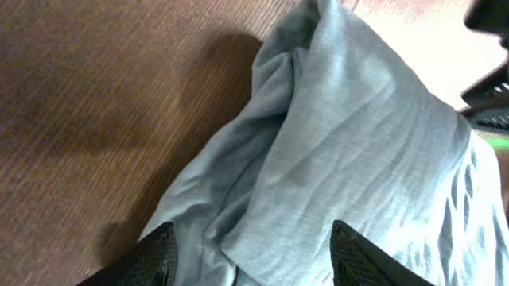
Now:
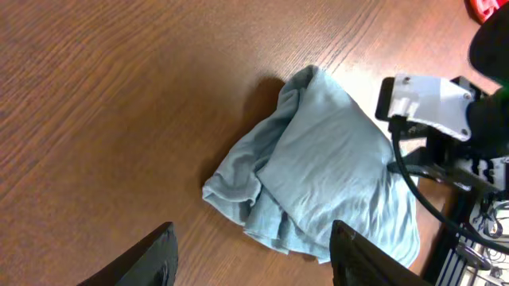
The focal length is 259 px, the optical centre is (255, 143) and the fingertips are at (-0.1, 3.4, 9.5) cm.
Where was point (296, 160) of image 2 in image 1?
[302, 210]
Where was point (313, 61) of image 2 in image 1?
out of view
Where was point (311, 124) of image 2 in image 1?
[328, 125]
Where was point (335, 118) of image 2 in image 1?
[376, 107]
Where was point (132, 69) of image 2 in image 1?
out of view
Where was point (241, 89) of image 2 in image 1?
[171, 64]
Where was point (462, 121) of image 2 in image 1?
out of view
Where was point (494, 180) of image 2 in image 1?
out of view
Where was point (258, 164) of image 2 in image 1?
[222, 223]
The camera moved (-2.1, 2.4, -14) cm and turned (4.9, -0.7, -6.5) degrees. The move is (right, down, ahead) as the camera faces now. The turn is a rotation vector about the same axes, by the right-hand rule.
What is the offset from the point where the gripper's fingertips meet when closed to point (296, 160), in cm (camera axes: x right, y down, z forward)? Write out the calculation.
In image 1: (302, 210)
Lens distortion: small
Corrected for the turn = (302, 210) rotated by (-4.9, 0.7, 6.5) degrees = (297, 240)
Shift in y = 240 - 160 = 80 px
Pixels from centre = 240 - 143 = 97 px
Depth = (focal length · move down - pixels from centre · move ahead) / shift = (259 · 2.4 - 97 · (-14)) / 80 = (621.6 - (-1358)) / 80 = 1979.6 / 80 = 24.7 cm
Right of the camera = (x - centre x) · depth / focal length = (296 - 255) · 24.7 / 259 = 3.9 cm
Down from the camera = (y - centre y) · depth / focal length = (160 - 143) · 24.7 / 259 = 1.6 cm
From the fingertips = (right, down, depth) - fingertips = (3.9, 1.6, 24.7) - (-0.1, 3.4, 9.5) = (4.0, -1.8, 15.2) cm
Is that point where the fingertips would close? no
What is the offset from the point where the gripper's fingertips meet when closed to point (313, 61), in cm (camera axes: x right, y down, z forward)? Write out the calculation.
In image 1: out of view, so can't triangulate
Depth ≈ 30.5 cm
Right of the camera = (x - centre x) · depth / focal length = (313 - 255) · 30.5 / 259 = 6.8 cm
Down from the camera = (y - centre y) · depth / focal length = (61 - 143) · 30.5 / 259 = -9.7 cm
From the fingertips = (right, down, depth) - fingertips = (6.8, -9.7, 30.5) - (-0.1, 3.4, 9.5) = (6.9, -13.1, 21.0) cm
Is that point where the fingertips would close? no
